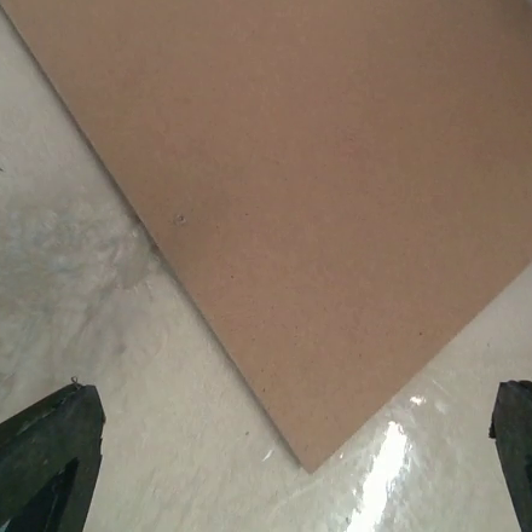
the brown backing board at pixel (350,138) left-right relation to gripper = Right.
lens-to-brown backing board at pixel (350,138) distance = 23.6 centimeters.
